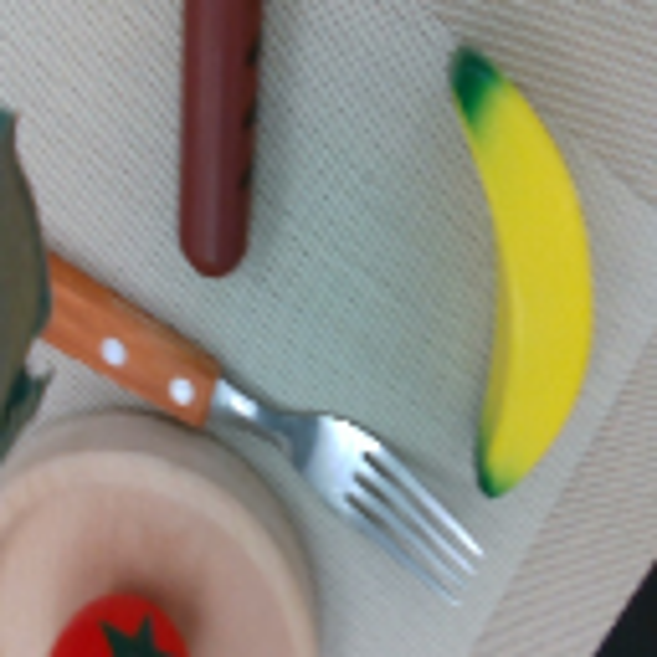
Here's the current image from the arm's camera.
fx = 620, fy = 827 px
Compute the depth of the pale wooden plate at x=156, y=526 in camera coordinates. (in cm) Number only.
19.2
Which one is more distant from the lens: the yellow toy banana at x=531, y=269 or the wooden-handled metal fork at x=259, y=423?
wooden-handled metal fork
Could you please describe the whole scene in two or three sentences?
Several objects are laid out on pale woven fabric, including a yellow banana with green ends, a fork and a dark reddish-brown rod-like object with a rounded end. At the lower left, a red item with a green star-shaped top sits on a round, pale wooden piece. Part of a grey-green object shows at the left edge.
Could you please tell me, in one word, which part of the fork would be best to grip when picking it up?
Handle
What is the direct line distance between the wooden-handled metal fork at x=259, y=423 and the brown sausage stick at x=218, y=130, in cm? Number only.
6.9
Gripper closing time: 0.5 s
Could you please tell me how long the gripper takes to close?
0.5 s
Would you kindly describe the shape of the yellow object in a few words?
Long and curved, like a crescent
